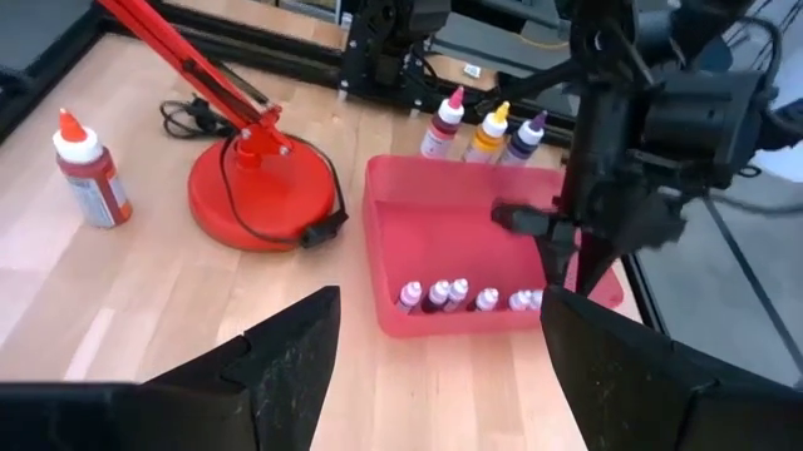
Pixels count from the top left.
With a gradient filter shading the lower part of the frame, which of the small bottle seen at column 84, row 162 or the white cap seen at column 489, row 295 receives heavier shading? the white cap
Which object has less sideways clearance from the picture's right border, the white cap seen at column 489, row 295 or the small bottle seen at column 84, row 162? the white cap
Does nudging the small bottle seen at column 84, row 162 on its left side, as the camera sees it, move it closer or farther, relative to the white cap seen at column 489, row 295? closer
